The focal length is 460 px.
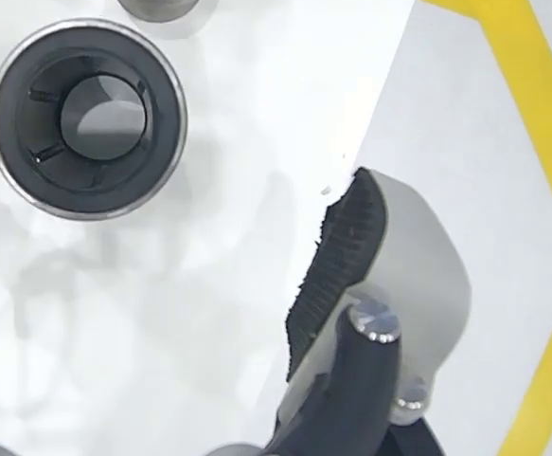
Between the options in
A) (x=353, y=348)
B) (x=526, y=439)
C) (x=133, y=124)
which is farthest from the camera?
(x=526, y=439)

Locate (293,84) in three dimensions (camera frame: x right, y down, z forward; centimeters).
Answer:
(0.7, -5.6, 18.2)

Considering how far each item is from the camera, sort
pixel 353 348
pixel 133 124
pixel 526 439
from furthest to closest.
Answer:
pixel 526 439, pixel 133 124, pixel 353 348

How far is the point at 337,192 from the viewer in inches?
7.81

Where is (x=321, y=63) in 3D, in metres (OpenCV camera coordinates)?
(0.017, -0.064, 0.183)

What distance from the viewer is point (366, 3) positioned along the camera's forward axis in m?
0.182

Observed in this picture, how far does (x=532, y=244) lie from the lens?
976 mm

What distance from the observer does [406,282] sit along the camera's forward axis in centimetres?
9.4

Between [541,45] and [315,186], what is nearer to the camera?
[315,186]

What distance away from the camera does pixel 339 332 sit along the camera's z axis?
8.6 centimetres

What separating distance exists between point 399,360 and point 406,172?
82.3cm

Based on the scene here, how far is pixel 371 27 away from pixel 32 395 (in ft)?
0.685

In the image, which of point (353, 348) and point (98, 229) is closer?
point (353, 348)

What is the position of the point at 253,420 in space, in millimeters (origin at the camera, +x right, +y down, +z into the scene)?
(-11, 87, 217)

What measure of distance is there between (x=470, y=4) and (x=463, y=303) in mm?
893

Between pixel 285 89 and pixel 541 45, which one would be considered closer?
pixel 285 89

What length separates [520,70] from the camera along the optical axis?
893 millimetres

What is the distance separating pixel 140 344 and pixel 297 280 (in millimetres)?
72

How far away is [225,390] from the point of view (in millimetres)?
208

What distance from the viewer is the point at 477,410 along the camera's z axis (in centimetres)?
102.9

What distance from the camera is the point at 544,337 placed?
103.1cm

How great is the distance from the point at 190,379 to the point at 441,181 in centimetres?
78.0

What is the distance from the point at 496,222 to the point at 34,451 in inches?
35.77
